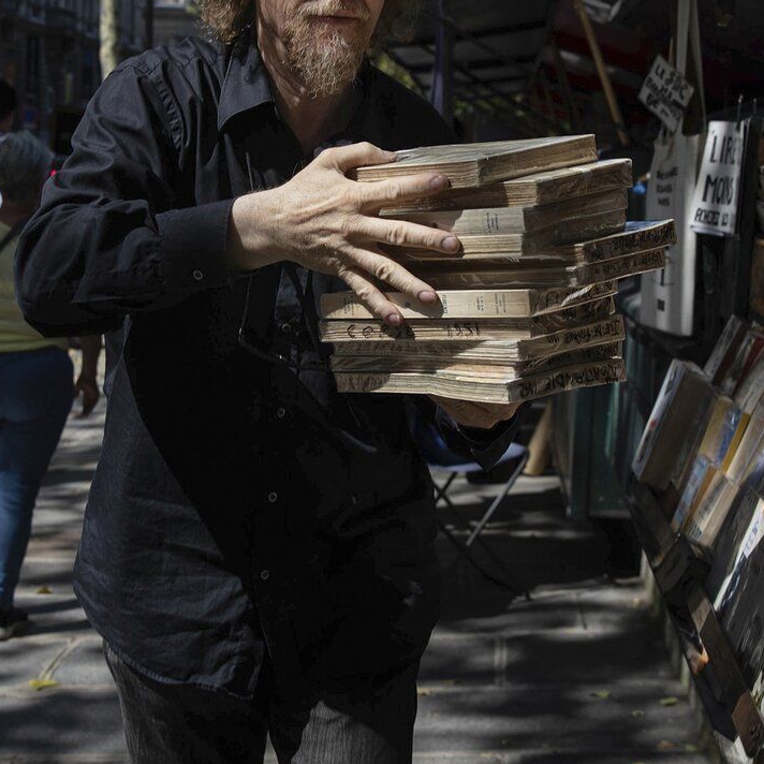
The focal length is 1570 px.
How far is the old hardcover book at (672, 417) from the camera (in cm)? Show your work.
Edge pixels: (696, 367), (648, 487)
Physical size ≈ 33.6 cm
Size in the image = √((696 - 648)² + (487 - 367)²) = 129 px
Depth = focal length · physical size / size in the image = 1570 · 33.6 / 129 = 408.9 cm
